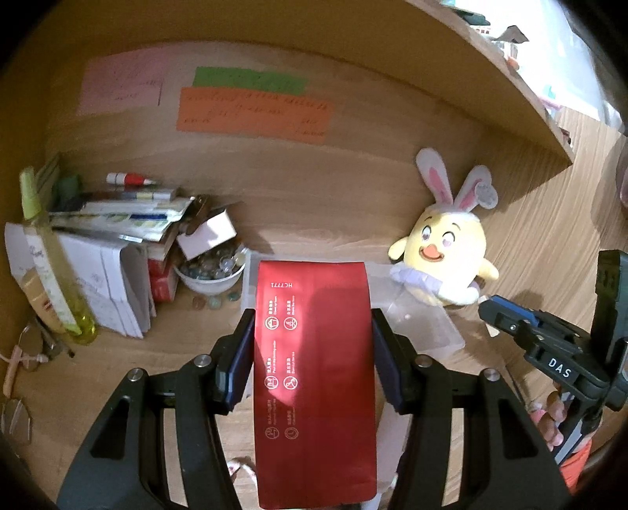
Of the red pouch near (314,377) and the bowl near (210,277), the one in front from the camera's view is the red pouch.
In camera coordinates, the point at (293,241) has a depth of 0.406 meters.
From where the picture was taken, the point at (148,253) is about 0.230 meters away.
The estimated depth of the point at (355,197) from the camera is 0.389 meters.
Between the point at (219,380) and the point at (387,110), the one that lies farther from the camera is the point at (387,110).
